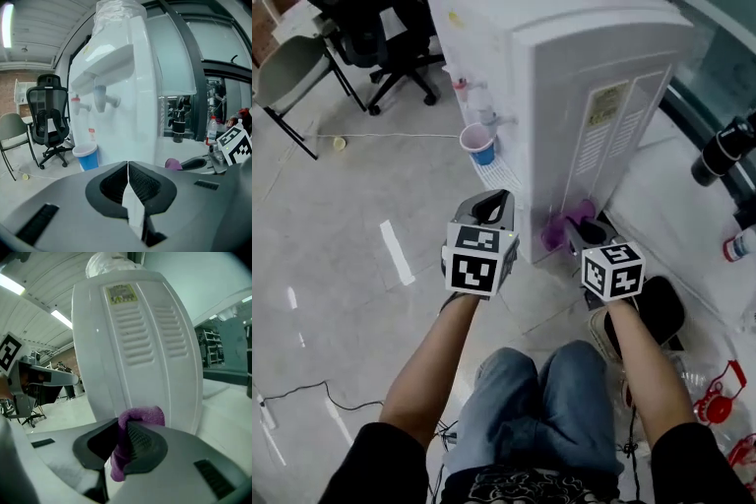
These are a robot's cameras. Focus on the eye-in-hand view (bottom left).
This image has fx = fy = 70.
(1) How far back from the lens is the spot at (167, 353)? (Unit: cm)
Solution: 13.5cm
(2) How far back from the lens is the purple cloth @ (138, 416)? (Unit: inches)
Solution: 3.6in
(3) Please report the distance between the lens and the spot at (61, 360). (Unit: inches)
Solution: 127.1in
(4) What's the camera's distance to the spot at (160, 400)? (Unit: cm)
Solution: 14.4cm
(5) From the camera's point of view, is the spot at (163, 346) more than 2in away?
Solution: Yes
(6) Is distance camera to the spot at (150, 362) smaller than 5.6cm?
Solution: No
